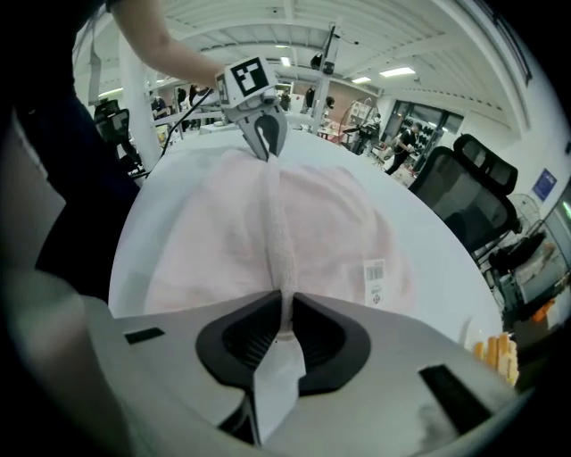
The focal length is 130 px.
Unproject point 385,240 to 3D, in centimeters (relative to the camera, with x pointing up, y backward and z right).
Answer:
(-2.5, -17.5, 15.0)

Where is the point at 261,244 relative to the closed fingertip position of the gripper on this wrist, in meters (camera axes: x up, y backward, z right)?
(0.031, -0.034, -0.019)

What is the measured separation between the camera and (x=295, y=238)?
0.513ft

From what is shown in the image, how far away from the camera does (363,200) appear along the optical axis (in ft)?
0.773

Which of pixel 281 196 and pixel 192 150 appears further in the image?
pixel 192 150

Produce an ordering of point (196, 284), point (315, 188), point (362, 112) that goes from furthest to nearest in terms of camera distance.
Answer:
point (362, 112), point (315, 188), point (196, 284)

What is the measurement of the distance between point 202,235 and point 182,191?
0.433 ft

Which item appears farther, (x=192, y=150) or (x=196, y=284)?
(x=192, y=150)

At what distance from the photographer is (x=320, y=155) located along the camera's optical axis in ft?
1.233

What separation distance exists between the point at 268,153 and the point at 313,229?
0.636 feet

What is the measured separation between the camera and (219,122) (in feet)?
6.938

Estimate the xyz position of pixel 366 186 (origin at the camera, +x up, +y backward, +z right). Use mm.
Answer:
(88, -281, 186)

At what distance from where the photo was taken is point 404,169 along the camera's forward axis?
2.961 m

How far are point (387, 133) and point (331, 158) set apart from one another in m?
5.612

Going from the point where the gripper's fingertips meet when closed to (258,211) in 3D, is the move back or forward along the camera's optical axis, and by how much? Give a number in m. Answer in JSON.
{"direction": "forward", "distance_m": 0.051}

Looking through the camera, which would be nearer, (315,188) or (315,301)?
(315,301)

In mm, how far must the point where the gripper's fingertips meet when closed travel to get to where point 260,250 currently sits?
45

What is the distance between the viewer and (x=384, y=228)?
193 mm

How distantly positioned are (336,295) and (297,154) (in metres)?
0.355

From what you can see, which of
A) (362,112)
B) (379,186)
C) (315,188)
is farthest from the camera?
(362,112)

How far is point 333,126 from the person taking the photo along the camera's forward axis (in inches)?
87.17

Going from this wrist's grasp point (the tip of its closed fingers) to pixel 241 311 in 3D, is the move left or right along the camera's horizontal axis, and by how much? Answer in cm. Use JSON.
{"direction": "left", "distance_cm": 1.9}

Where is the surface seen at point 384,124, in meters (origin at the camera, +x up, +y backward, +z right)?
(3.634, -3.574, 3.568)

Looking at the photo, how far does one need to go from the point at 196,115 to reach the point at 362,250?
173.1 centimetres

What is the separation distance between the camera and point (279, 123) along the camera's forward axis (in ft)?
0.771

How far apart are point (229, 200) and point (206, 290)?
0.106 m

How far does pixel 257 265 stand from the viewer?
0.130 m
